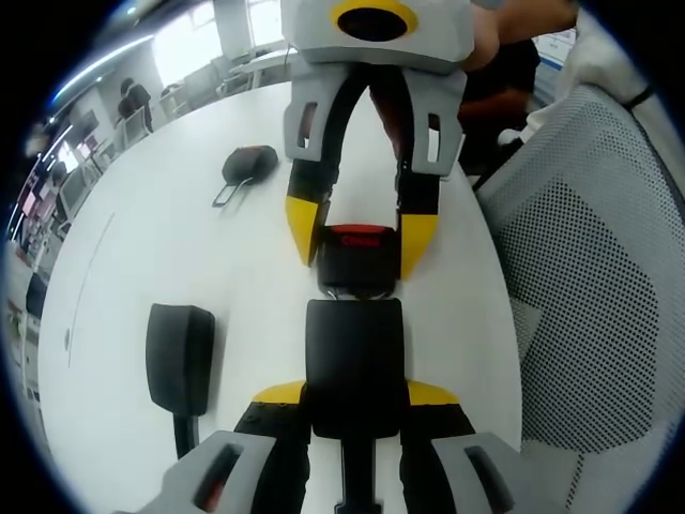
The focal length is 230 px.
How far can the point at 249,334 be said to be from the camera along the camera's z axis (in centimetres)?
13.8

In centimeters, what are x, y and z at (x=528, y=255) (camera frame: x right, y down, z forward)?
(15.0, -1.5, 15.1)

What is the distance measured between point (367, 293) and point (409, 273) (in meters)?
0.03

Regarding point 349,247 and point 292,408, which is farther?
point 349,247

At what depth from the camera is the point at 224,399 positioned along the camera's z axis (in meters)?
0.12

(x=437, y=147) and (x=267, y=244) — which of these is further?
(x=267, y=244)

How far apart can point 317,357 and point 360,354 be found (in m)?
0.02

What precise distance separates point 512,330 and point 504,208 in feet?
0.37

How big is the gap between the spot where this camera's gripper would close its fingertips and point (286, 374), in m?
0.05

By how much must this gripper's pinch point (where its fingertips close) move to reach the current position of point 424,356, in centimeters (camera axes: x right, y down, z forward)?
(4.2, -0.6, 1.6)

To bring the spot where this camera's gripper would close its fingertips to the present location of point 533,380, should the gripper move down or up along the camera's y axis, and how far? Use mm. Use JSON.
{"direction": "down", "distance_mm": 28}

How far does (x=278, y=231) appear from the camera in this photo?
17.7 centimetres

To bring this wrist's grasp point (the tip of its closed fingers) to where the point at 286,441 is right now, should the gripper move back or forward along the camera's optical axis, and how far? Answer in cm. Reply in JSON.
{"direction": "back", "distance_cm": 5.7}

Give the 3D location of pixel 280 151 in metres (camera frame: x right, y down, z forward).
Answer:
(-0.084, -0.144, 0.234)

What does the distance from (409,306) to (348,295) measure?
0.139ft

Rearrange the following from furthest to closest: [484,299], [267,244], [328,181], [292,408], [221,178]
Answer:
[221,178]
[267,244]
[484,299]
[328,181]
[292,408]

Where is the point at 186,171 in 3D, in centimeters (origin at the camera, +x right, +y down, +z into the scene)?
(-23.3, -14.3, 23.6)

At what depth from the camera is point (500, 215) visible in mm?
178

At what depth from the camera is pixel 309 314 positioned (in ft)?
0.36

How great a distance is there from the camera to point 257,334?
0.455 ft

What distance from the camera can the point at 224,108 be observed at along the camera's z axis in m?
0.36

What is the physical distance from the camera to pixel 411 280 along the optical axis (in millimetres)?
156

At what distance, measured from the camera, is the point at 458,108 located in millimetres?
85

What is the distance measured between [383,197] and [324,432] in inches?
7.15

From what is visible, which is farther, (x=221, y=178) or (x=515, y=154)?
(x=221, y=178)

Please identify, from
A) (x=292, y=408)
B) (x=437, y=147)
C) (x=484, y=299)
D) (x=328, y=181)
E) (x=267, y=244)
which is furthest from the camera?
(x=267, y=244)

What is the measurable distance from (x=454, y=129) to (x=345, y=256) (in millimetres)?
97
